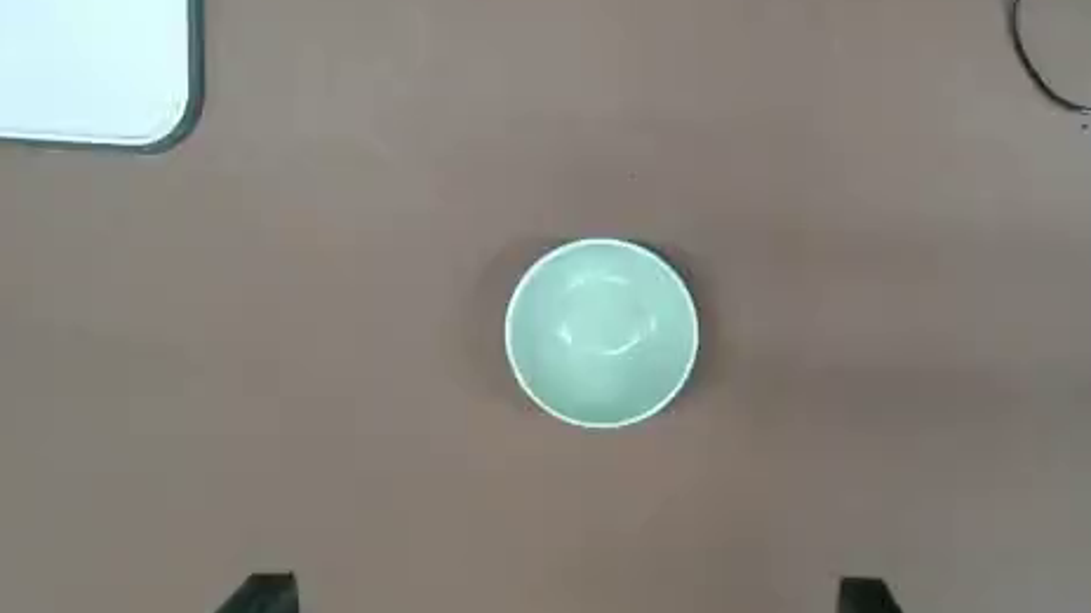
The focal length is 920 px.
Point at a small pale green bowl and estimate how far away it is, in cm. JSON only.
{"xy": [600, 325], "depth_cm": 60.7}
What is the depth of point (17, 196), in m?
0.616
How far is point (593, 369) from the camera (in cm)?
60.7
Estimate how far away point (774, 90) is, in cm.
59.6
